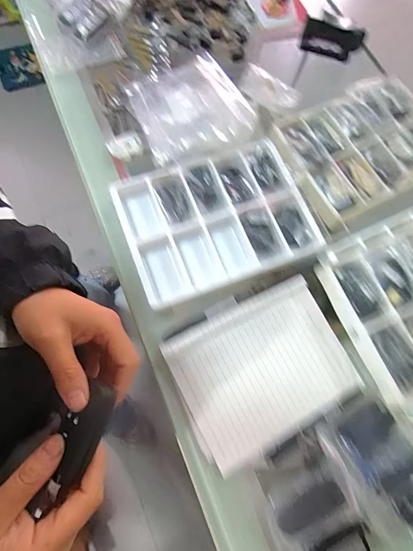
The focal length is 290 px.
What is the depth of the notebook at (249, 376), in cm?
34.6
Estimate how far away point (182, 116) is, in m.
0.408
